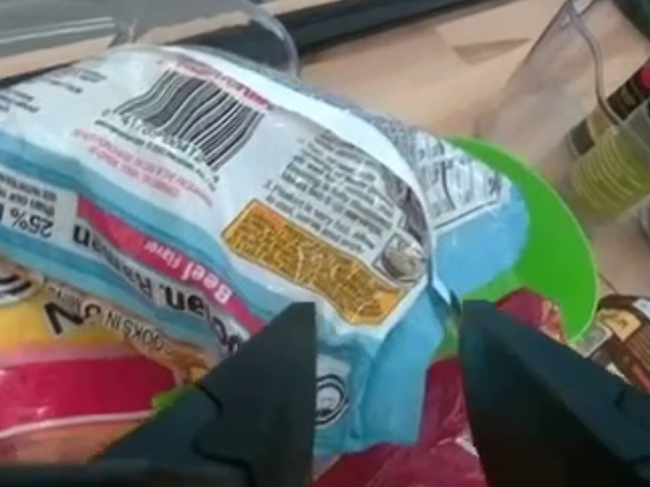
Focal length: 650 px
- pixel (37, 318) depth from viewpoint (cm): 15.8
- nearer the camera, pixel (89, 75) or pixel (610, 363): pixel (89, 75)
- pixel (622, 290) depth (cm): 41.1
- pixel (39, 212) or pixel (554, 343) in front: pixel (554, 343)
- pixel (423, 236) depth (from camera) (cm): 14.5
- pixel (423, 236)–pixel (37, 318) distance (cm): 9.4
